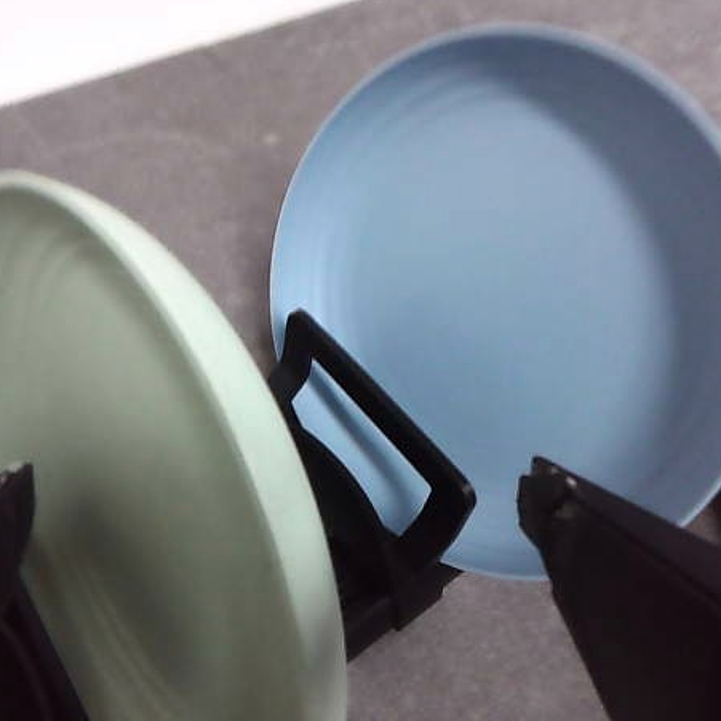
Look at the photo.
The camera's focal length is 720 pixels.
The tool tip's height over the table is 183 mm.
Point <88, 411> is 112 mm above the table.
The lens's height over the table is 302 mm.
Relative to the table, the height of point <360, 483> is 21 mm.
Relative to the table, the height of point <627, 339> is 113 mm.
